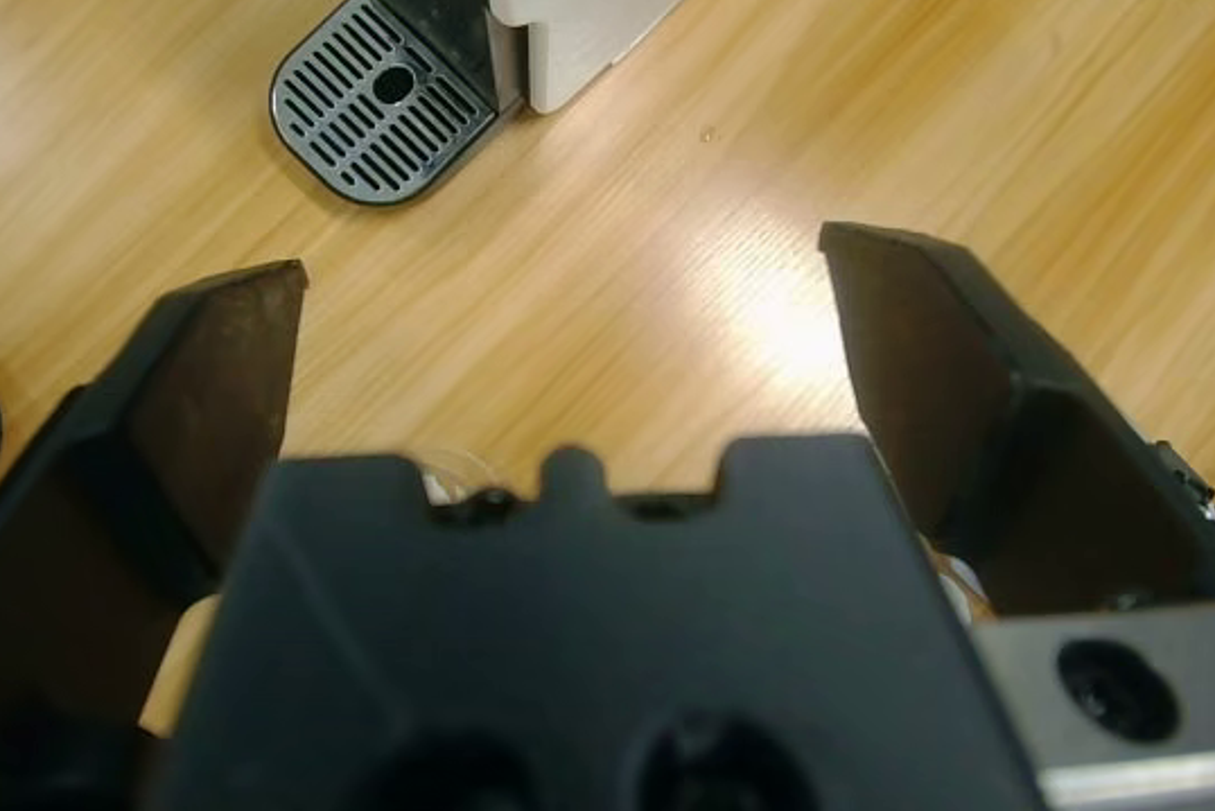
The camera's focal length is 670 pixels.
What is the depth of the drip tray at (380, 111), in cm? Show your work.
True size ≈ 8.3 cm
Opposite edges: (302, 42), (441, 171)
Apparent size = √((441 − 302)² + (171 − 42)²) = 190 px
Distance = focal length × true size ÷ apparent size = 670 × 8.3 ÷ 190 = 29.3 cm
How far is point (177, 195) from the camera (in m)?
0.310
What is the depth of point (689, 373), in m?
0.314
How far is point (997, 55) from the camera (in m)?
0.333
